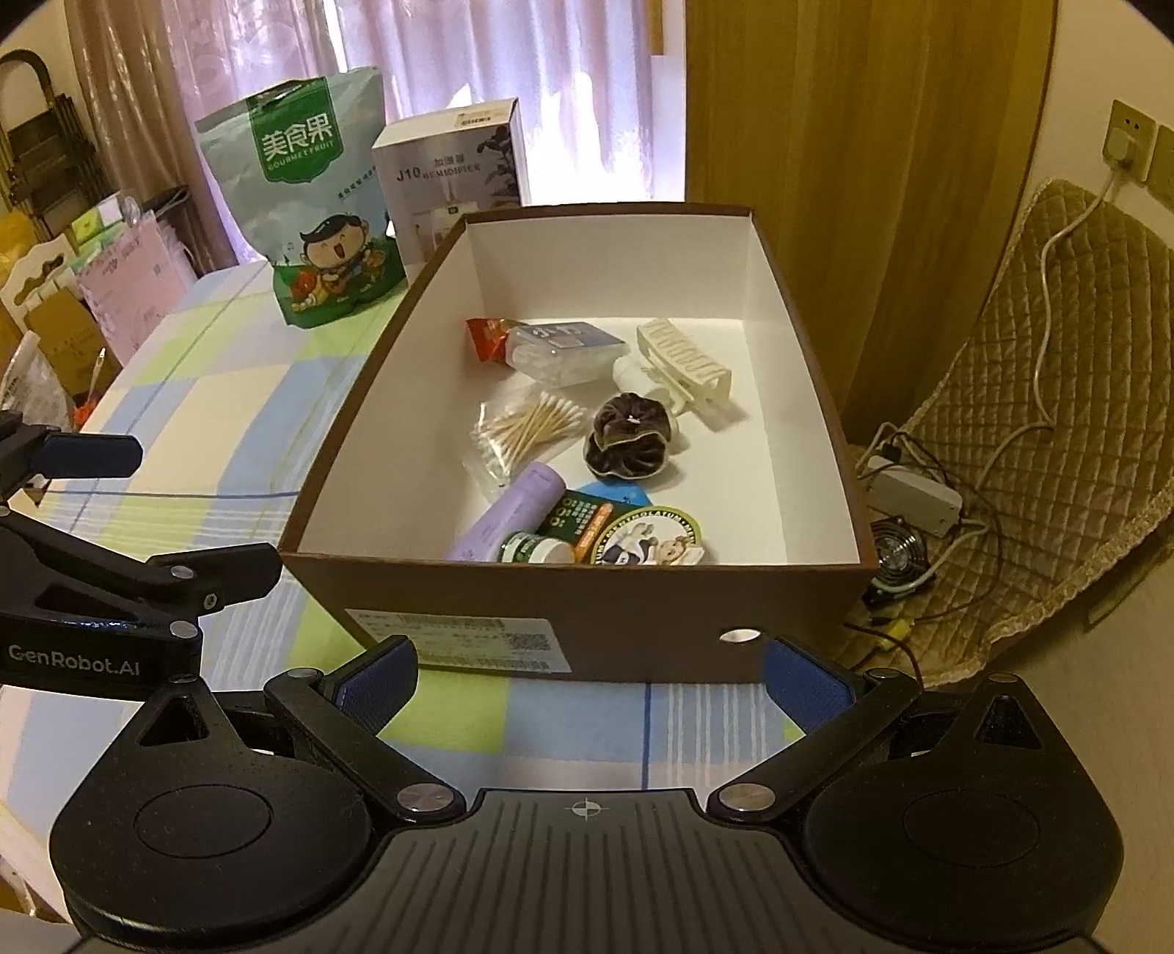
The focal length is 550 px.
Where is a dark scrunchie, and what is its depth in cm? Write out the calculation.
Location: (632, 433)
Endpoints: (591, 429), (669, 449)
Size in the image = sqrt((669 - 591)**2 + (449 - 429)**2) = 81 px
Physical size ~ 5.1 cm
Depth = focal length * physical size / size in the image = 550 * 5.1 / 81 = 34.6 cm
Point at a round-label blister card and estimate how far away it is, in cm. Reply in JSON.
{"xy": [639, 540], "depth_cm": 30.5}
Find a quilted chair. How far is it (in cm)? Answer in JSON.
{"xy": [1028, 411], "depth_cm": 49.1}
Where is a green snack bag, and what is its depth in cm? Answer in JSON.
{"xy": [320, 205], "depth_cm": 42.8}
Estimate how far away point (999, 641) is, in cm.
49.7
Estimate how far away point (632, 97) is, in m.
1.072
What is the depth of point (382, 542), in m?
0.293
